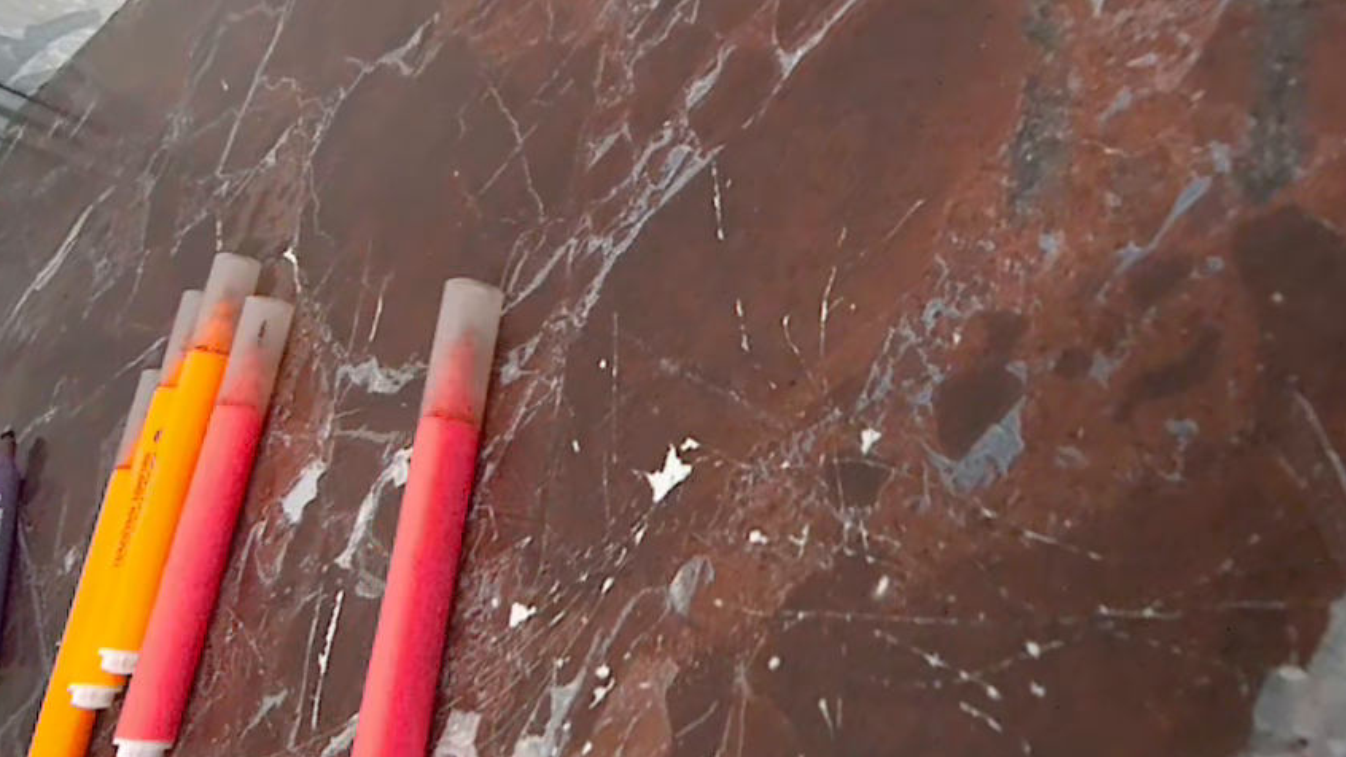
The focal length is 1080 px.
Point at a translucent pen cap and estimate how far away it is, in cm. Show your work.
Location: (466, 304)
Edge pixels: (452, 416), (474, 281)
Size in pixels = √((474 − 452)² + (416 − 281)²) = 137 px
Real size ≈ 3.4 cm
Distance from the camera = focal length × real size / size in pixels = 1080 × 3.4 / 137 = 26.8 cm
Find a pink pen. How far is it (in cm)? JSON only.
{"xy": [148, 727], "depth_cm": 31.0}
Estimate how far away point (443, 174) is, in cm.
33.6
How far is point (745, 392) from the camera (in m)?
0.221
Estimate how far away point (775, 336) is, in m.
0.221
